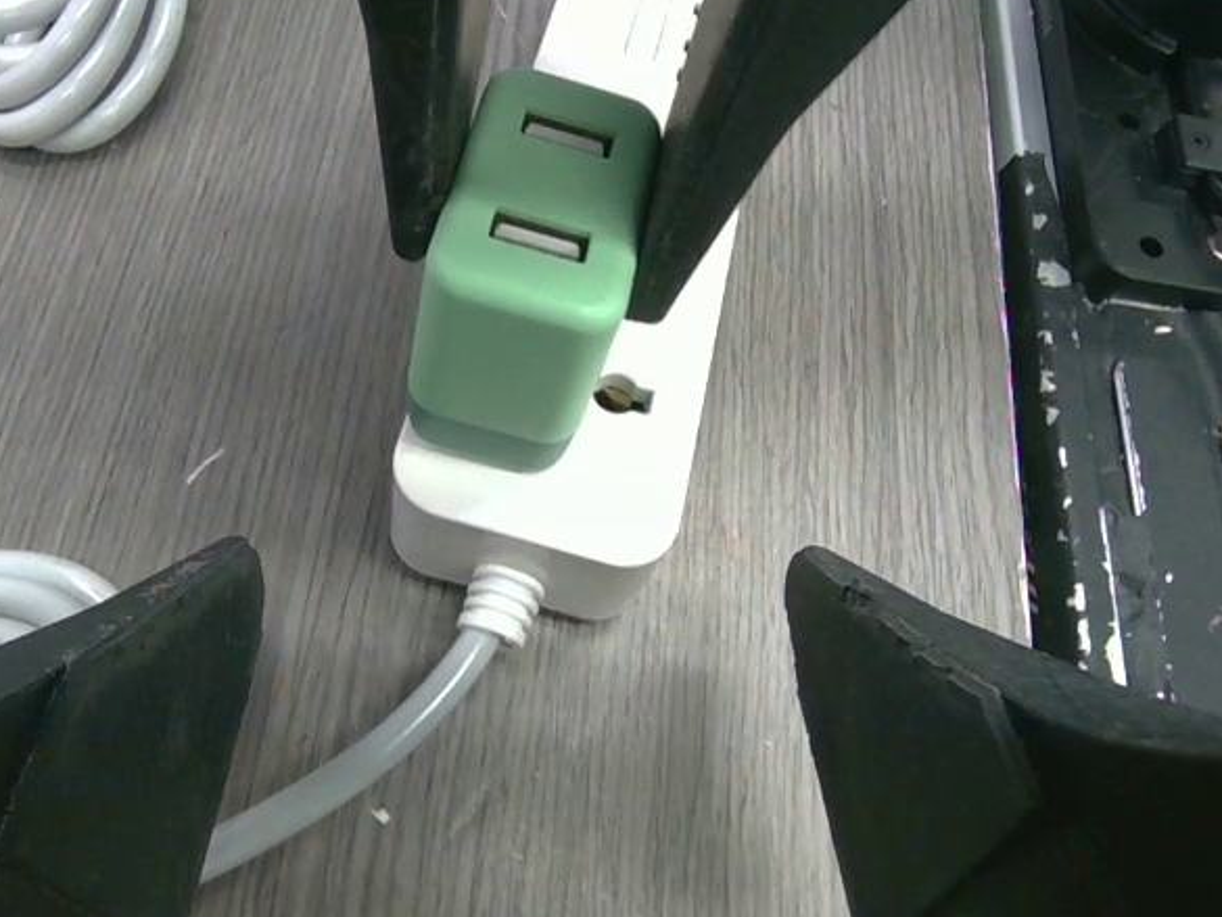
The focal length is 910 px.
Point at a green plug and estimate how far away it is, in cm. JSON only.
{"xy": [529, 272], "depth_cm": 11.0}
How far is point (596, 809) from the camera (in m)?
0.17
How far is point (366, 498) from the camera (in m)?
0.18
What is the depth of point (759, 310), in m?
0.21
